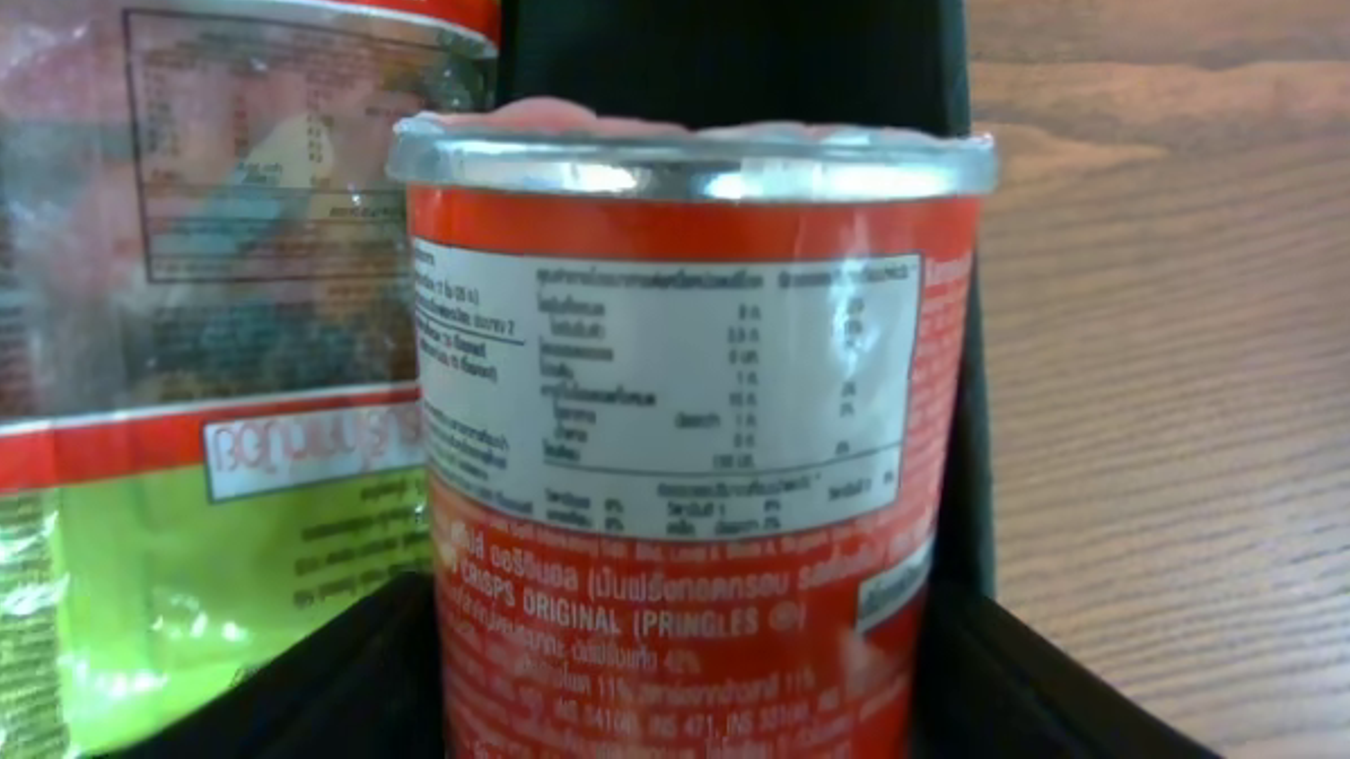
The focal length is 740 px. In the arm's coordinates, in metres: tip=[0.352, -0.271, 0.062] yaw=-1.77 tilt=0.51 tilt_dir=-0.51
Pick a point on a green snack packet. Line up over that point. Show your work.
Green snack packet: pixel (195, 285)
Going straight down, the gripper lands at: (667, 613)
Gap right in the picture ~ -0.070 m
Gap up in the picture ~ 0.044 m
Picture right, in the arm's axes = (cos(yaw), sin(yaw)) = (cos(-1.77), sin(-1.77)) = (-0.198, -0.980)
Picture up, in the arm's axes = (-sin(yaw), cos(yaw)) = (0.980, -0.198)
Move = gap right * picture right + gap up * picture up = -0.070 * (-0.198, -0.980) + 0.044 * (0.980, -0.198) = (0.057, 0.060) m
Target = tip + move = (0.352, -0.271) + (0.057, 0.060) = (0.409, -0.211) m
Length of the move = sqrt(0.057**2 + 0.060**2) = 0.083 m
Lined up before the move (within 0.02 m)? 0.083 >= 0.02, so no
